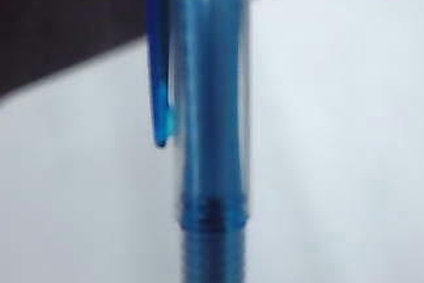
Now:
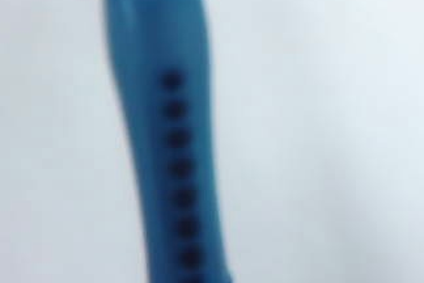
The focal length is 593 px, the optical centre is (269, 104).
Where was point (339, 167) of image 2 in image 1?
[291, 267]
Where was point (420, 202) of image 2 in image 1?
out of view
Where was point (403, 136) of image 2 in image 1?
[349, 236]
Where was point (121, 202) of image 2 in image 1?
out of view
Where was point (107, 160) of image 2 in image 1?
[90, 274]
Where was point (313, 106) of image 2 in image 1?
[270, 215]
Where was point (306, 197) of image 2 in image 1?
out of view
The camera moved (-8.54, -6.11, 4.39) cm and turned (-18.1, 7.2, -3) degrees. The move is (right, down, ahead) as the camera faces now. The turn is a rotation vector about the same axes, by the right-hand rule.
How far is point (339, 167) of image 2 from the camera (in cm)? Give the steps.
Same point in image 1: (291, 267)
Lens distortion: small
Without the rotation = (291, 267) rotated by (18.1, -7.2, 3) degrees = (213, 75)
Disparity in x = 213 - 339 = -126 px
Pixels from centre = 213 - 269 = -56 px
Depth = (focal length · move right - pixels from centre · move ahead) / disparity = (593 · (-8.54) - (-56) · 4.39) / (-126) = (-5064.22 - (-245.84)) / (-126) = -4818.38 / (-126) = 38.2 cm
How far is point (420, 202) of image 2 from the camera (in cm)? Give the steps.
Same point in image 1: out of view, so can't triangulate
Depth ≈ 36.8 cm
